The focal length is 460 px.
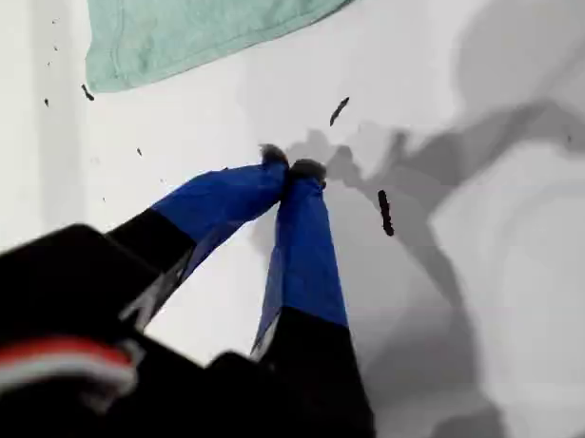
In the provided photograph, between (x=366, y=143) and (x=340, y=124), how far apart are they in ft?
0.040

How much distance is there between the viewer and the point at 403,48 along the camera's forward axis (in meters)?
0.155

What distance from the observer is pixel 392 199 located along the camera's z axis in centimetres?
16.8

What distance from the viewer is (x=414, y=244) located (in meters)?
0.169

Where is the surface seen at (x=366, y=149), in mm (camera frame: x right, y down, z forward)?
(27, -25, 168)

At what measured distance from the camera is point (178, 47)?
0.200 meters

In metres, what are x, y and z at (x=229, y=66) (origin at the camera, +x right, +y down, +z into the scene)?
(-0.026, -0.062, 0.190)

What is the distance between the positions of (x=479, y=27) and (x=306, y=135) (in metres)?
0.068

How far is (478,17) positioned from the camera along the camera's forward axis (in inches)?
5.59

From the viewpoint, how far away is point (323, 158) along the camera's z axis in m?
0.177

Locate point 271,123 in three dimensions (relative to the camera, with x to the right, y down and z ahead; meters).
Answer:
(-0.008, -0.038, 0.185)

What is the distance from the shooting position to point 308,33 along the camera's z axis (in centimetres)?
16.9

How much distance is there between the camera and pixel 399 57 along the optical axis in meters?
0.156

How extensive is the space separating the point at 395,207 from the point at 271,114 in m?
0.061

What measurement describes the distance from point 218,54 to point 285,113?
0.039 m

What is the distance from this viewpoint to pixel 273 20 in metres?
0.172
